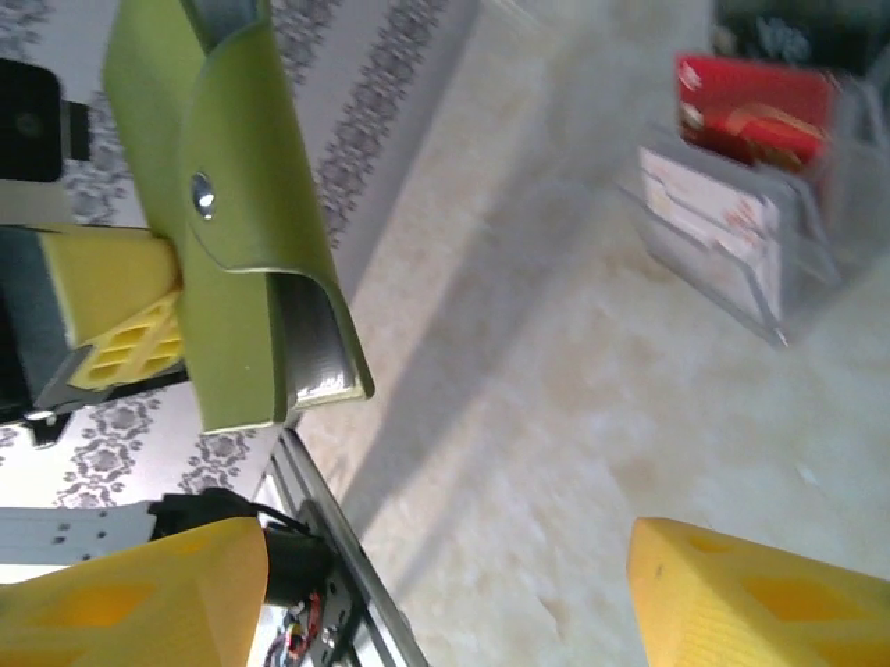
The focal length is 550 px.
Does the red credit card at (753, 111) lie closer than 50 centimetres to the tips of the claw?
Yes

